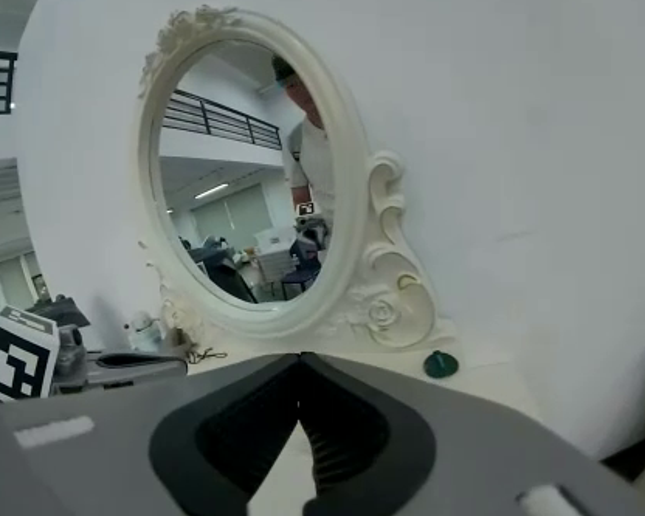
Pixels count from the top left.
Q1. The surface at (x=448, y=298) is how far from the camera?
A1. 38.9 cm.

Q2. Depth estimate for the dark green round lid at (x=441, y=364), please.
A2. 33.8 cm.

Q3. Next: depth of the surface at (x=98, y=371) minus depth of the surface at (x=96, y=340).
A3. -49.5 cm.

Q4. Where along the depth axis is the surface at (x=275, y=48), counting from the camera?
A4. 28.8 cm.

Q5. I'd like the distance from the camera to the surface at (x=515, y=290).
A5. 35.2 cm.

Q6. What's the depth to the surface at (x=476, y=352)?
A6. 40.1 cm.

